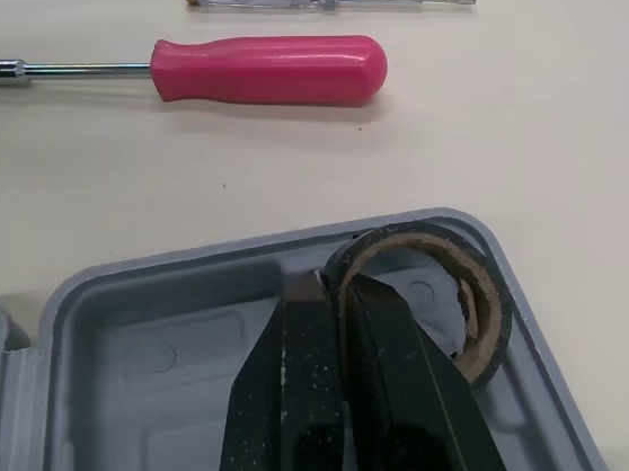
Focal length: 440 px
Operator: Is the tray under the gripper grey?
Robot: Yes, it's grey.
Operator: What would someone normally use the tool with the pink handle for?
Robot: It is normally used for turning fasteners such as screws or nuts.
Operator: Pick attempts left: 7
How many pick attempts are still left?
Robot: 7 pick attempts
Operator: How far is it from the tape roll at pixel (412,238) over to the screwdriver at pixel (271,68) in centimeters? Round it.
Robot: ~9 centimeters
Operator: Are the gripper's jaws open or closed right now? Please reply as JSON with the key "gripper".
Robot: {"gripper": "closed"}
